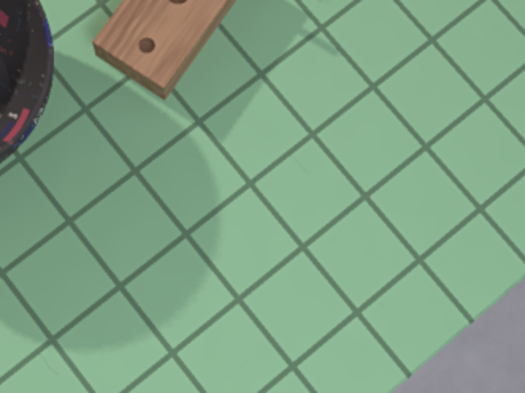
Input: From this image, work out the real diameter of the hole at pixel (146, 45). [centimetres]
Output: 1.1
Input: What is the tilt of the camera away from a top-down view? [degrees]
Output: 12
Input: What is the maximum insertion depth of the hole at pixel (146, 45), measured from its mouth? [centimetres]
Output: 0.9
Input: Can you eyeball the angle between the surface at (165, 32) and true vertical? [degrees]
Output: 90
